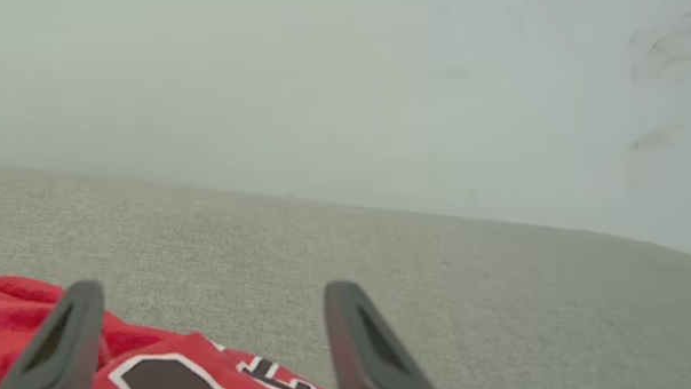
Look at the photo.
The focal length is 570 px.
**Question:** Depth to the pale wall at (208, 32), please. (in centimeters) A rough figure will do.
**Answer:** 57 cm

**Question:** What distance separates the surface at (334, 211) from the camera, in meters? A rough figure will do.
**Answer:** 0.42 m

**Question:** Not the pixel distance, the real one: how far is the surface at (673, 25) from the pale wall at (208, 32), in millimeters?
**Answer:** 435 mm

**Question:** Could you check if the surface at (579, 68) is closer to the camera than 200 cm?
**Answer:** yes

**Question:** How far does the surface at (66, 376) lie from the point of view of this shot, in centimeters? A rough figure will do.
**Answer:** 7 cm

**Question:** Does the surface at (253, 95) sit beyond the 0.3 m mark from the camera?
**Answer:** yes

